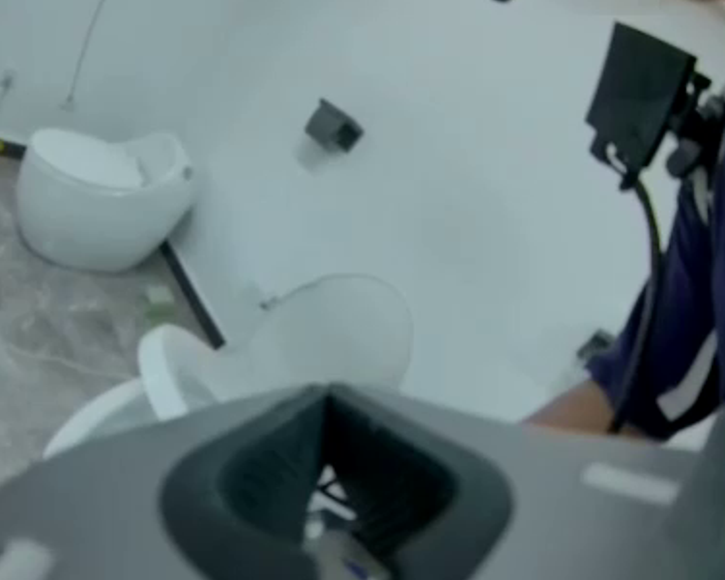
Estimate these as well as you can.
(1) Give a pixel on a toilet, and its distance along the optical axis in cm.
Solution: x=341, y=329, 65.5 centimeters
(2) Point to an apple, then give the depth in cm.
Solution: No apple in this image.
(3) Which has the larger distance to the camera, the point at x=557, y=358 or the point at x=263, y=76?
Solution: The point at x=263, y=76.
